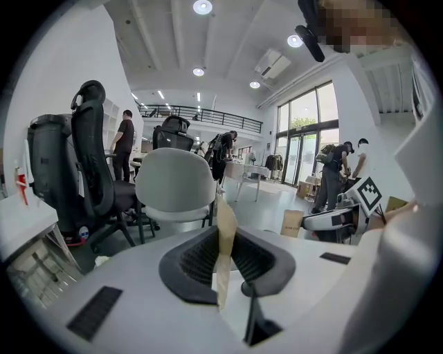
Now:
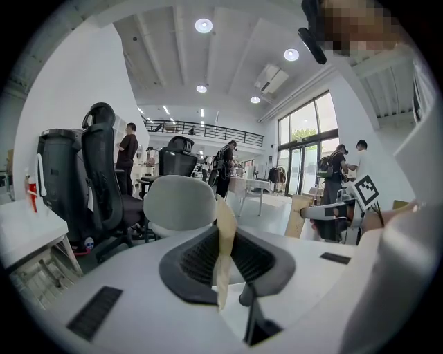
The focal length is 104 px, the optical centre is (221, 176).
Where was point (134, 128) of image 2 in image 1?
[130, 114]
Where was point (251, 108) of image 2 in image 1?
[250, 94]
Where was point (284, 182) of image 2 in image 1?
[281, 169]
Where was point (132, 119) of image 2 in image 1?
[127, 106]
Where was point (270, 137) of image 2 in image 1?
[269, 124]
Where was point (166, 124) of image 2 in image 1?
[161, 109]
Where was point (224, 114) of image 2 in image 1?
[222, 98]
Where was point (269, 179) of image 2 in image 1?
[266, 166]
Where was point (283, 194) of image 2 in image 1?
[279, 182]
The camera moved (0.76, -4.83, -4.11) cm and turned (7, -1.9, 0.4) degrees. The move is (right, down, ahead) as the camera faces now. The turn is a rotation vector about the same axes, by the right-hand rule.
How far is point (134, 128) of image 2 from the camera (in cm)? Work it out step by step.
Match in image 1: (130, 114)
Lens distortion: too large to triangulate
Estimated depth ≈ 159.9 cm
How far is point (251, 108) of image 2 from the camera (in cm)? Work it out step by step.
Match in image 1: (250, 94)
Lens distortion: too large to triangulate
Estimated depth ≈ 515.6 cm
